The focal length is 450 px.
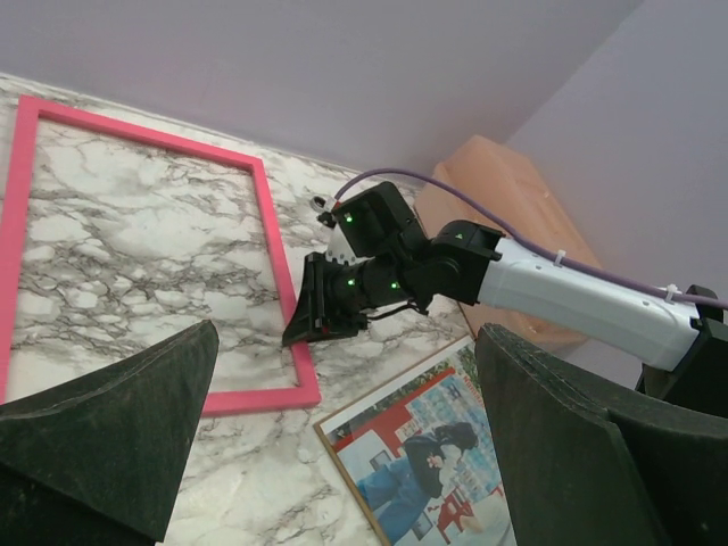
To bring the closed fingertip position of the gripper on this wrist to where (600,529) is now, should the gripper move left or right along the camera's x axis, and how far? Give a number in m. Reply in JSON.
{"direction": "right", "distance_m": 0.046}

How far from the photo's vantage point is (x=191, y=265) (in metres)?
0.581

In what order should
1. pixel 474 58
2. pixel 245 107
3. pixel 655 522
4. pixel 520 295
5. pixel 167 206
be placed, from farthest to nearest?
1. pixel 474 58
2. pixel 245 107
3. pixel 167 206
4. pixel 520 295
5. pixel 655 522

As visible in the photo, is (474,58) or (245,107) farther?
(474,58)

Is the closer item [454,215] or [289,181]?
[289,181]

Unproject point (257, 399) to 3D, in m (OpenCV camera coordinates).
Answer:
(-0.125, 0.139, 0.509)

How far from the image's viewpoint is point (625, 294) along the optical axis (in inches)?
15.28

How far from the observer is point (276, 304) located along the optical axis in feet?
2.042

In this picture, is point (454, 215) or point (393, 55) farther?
point (454, 215)

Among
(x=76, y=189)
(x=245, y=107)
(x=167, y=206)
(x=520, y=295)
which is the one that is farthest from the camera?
(x=245, y=107)

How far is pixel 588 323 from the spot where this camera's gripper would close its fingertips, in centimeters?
32.8

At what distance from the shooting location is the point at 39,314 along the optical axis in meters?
0.443

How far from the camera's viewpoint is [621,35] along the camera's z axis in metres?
0.869

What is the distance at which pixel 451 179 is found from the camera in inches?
35.61

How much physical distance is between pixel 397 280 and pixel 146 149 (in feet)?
1.474

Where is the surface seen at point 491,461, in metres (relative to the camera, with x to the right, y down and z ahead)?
(0.190, 0.277, 0.672)

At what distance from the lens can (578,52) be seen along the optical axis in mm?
896

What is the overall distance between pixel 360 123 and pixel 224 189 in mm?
313

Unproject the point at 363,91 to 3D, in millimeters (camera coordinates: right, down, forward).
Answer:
(-6, -340, 808)

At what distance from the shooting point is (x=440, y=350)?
763mm

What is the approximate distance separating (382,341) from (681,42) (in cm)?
75.6

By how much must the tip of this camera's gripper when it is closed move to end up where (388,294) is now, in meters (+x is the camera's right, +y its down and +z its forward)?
(0.029, -0.002, 0.327)

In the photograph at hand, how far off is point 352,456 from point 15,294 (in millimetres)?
401

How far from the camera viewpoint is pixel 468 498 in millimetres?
604

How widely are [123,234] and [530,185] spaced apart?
0.729m

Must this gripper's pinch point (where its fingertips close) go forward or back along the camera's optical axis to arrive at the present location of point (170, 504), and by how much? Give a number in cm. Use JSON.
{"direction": "back", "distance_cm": 3.6}

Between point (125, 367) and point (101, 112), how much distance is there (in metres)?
0.697
